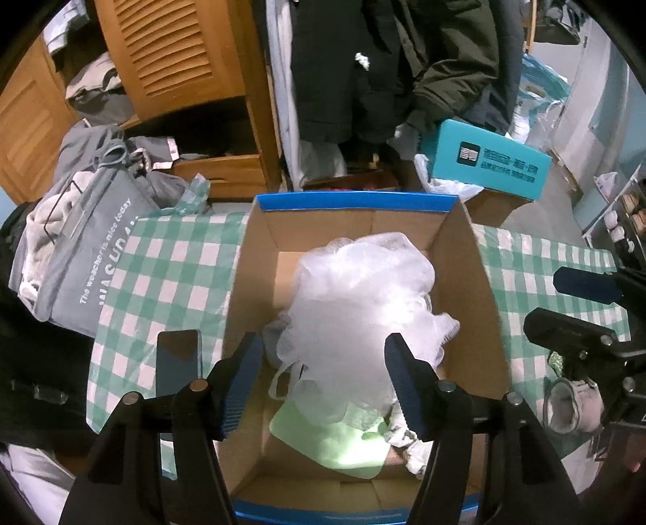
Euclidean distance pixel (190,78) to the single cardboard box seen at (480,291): 73 cm
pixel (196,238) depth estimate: 36 cm
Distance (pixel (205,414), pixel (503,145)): 62 cm
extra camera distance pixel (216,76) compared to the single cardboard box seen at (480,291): 22 cm
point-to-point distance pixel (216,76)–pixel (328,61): 29 cm
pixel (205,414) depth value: 6 cm
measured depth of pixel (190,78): 41 cm
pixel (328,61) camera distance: 34 cm
